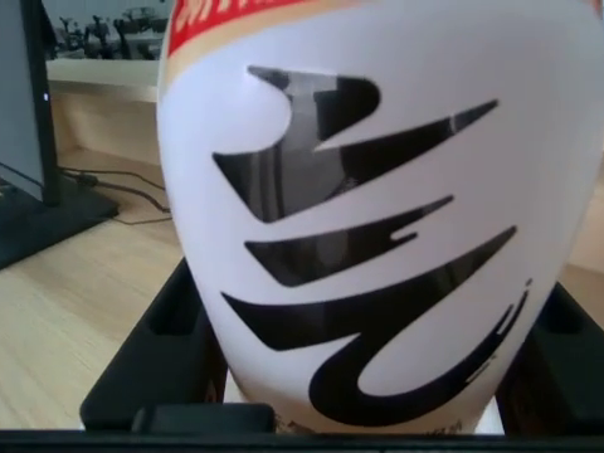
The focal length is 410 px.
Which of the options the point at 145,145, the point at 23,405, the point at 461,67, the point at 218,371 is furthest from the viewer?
the point at 145,145

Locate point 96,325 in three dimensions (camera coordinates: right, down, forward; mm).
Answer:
(-195, 94, 408)

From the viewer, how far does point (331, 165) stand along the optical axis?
50 millimetres

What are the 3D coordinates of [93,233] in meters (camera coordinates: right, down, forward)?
(-0.274, 0.009, 0.567)

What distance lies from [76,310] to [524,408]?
0.447 m

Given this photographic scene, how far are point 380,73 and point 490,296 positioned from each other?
0.036 meters

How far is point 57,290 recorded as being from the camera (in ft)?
1.540

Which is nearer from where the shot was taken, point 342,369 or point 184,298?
point 342,369

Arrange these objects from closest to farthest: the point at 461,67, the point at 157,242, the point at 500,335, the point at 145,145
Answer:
the point at 461,67
the point at 500,335
the point at 157,242
the point at 145,145

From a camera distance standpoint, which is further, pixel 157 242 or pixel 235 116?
pixel 157 242

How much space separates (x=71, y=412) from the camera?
12.91 inches

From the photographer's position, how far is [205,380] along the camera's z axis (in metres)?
0.078

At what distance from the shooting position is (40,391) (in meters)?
0.350

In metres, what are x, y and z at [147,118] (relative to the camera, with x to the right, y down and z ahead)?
(-0.248, -0.174, 0.689)

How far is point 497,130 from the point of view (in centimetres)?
4.8

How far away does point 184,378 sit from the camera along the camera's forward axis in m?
0.074

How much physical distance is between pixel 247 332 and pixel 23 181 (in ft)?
1.542

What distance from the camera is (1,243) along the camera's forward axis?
0.561m

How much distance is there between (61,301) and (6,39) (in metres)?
0.258

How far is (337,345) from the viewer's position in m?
0.063

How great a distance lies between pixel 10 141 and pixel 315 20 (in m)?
0.509

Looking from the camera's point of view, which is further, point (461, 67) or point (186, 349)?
point (186, 349)

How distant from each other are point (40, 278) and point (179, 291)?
1.579 feet
